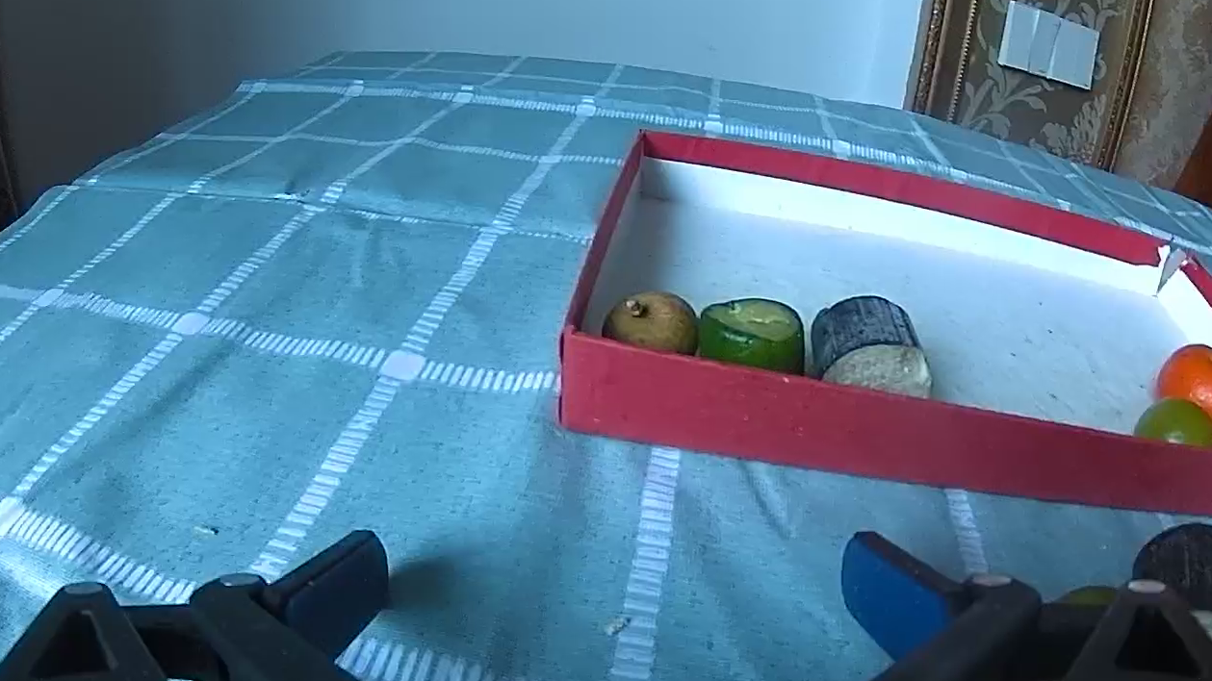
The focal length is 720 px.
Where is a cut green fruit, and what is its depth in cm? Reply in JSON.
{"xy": [757, 330], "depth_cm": 19.8}
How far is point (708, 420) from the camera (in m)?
0.194
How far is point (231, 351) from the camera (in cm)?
22.1
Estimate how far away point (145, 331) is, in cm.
22.5
